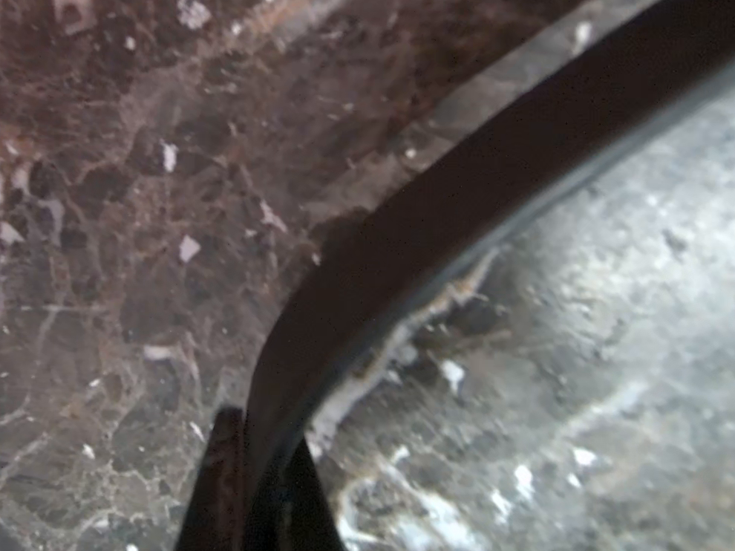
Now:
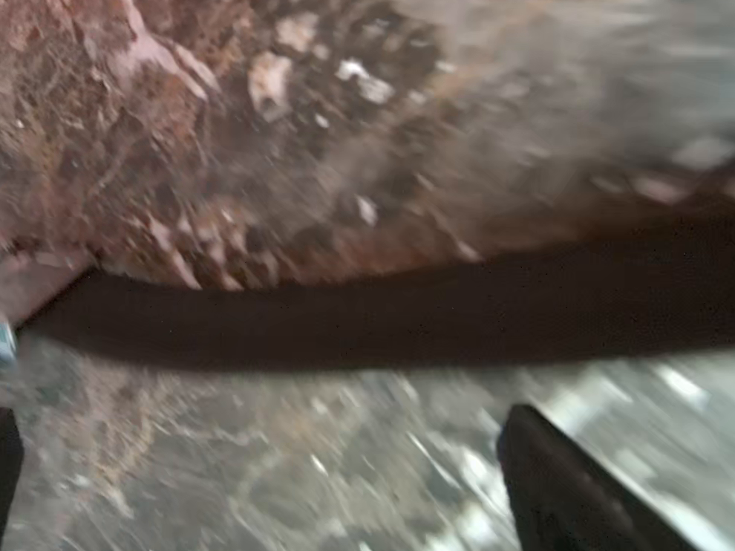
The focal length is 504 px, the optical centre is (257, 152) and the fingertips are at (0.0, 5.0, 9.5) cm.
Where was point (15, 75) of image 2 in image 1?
out of view
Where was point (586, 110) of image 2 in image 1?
[400, 65]
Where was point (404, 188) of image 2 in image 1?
[210, 134]
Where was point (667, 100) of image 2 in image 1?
[474, 63]
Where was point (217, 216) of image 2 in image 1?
out of view
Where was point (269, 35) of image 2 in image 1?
out of view
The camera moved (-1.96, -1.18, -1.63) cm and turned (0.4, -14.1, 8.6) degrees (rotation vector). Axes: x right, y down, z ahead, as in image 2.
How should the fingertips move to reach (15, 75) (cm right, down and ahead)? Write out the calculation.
Match in image 1: out of view, so can't triangulate
Estimated depth ≈ 18.9 cm
Right of the camera ≈ -9.1 cm
Down from the camera ≈ -2.7 cm
From the fingertips = (right, down, depth) - fingertips = (-9.1, -2.7, 18.9) - (0.0, 5.0, 9.5) = (-9.1, -7.7, 9.4) cm
Between the fingers? no
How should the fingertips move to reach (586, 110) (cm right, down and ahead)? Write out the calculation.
Match in image 1: (400, 65)
Lens distortion: small
Without the rotation = (400, 65) rotated by (-0.4, 14.1, -8.6) degrees = (530, 27)
Shift in y = 27 - 110 = -83 px
Pixels from centre = 27 - 152 = -125 px
Depth = (focal length * move down - pixels from centre * move ahead) / shift = (504 * (-1.18) - (-125) * (-1.63)) / (-83) = (-594.72 - 203.75) / (-83) = -798.47 / (-83) = 9.6 cm
Right of the camera = (x - centre x) * depth / focal length = (586 - 257) * 9.6 / 504 = 6.3 cm
Down from the camera = (y - centre y) * depth / focal length = (110 - 152) * 9.6 / 504 = -0.8 cm
From the fingertips = (right, down, depth) - fingertips = (6.3, -0.8, 9.6) - (0.0, 5.0, 9.5) = (6.3, -5.8, 0.1) cm
Between the fingers? no
